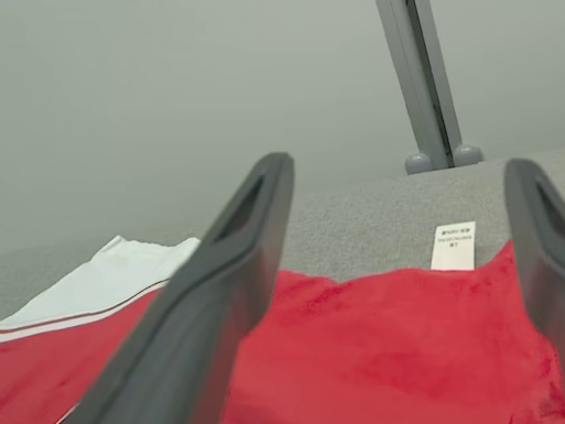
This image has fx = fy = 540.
range to the spot at pixel (60,194) (millimeters): 1002
closest between the spot at pixel (390,0) and the spot at pixel (543,261): spot at pixel (543,261)
the spot at pixel (543,261) to the spot at pixel (463,117) dist (millimeters): 660
the spot at pixel (202,139) distance to camera (millimeters): 846
sensor-to-spot at pixel (441,250) distance (millimeters): 307
sensor-to-spot at pixel (463,117) distance (millimeters): 690
